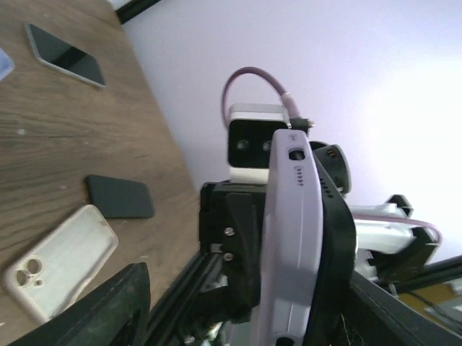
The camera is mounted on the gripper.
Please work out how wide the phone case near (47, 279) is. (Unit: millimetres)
about 76 millimetres
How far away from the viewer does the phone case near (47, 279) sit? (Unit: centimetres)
about 31.1 centimetres
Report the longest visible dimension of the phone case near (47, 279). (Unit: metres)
about 0.154 metres
